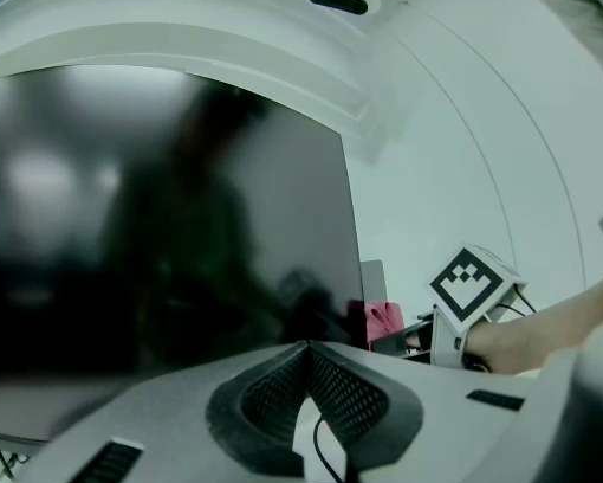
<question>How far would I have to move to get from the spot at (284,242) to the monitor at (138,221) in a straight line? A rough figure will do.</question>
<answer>roughly 0.13 meters</answer>
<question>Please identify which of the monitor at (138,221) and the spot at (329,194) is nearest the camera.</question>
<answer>The monitor at (138,221), it seems.</answer>
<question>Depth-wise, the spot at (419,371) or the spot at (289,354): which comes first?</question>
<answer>The spot at (419,371) is nearer the lens.</answer>
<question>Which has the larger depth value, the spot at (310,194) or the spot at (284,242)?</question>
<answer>The spot at (310,194) lies farther out.</answer>
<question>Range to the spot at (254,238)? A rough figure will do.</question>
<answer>About 0.15 meters from the camera.</answer>
